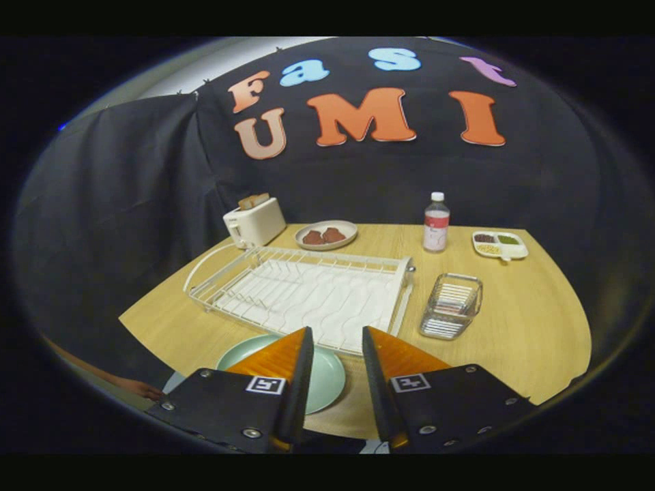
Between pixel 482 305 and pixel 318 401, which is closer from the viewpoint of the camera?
pixel 318 401

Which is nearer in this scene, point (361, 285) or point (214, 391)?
point (214, 391)

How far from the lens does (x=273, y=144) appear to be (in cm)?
77.2

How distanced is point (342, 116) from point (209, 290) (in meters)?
0.728

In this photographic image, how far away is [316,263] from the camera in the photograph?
0.575 meters

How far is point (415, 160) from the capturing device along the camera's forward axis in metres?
0.622

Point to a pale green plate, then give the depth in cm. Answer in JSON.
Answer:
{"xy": [329, 382], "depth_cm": 25.7}

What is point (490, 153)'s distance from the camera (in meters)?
0.506

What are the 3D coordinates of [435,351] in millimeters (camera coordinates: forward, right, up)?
(280, 168, -187)

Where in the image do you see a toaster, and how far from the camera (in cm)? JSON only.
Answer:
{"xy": [254, 221], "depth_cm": 67.1}

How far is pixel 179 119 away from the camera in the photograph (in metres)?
0.765

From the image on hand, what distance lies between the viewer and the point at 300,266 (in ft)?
1.854

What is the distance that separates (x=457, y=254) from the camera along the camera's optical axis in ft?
1.652

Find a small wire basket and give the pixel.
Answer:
(451, 307)

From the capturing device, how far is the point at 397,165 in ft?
2.135

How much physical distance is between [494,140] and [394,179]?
390 millimetres

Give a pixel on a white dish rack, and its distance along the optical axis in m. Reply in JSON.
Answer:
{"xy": [302, 293], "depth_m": 0.469}

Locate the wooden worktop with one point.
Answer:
[520,327]

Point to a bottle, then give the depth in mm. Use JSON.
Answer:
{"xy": [436, 223], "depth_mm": 474}

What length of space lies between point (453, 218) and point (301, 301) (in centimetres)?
56.5

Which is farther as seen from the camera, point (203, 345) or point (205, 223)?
point (205, 223)

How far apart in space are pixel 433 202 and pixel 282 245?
47.8cm

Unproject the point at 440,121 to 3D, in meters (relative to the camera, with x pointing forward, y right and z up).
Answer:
(0.527, 0.348, 0.448)
